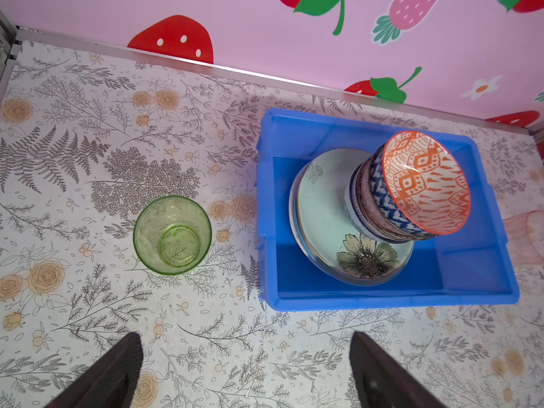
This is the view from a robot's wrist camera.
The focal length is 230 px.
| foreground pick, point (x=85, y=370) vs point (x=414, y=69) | point (x=85, y=370) |
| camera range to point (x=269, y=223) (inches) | 10.7 |
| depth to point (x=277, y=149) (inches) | 15.4 |
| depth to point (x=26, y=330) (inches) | 9.5 |
